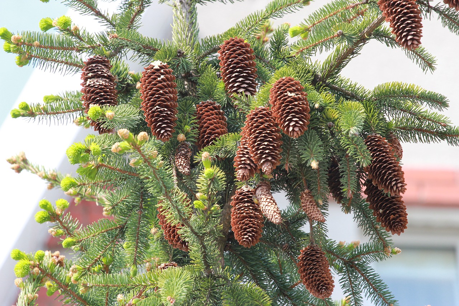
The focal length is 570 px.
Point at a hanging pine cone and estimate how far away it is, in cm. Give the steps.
Pixel: (160, 99)
Opposite edges: (156, 60), (164, 141)
Span in the image = sqrt((164 - 156)^2 + (141 - 60)^2) = 81 px
Real span: about 11.0 cm
Depth = focal length * real span / span in the image = 570 * 11.0 / 81 = 77.4 cm
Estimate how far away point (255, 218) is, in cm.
73.5
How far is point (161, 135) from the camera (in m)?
0.763
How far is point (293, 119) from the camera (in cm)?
70.0
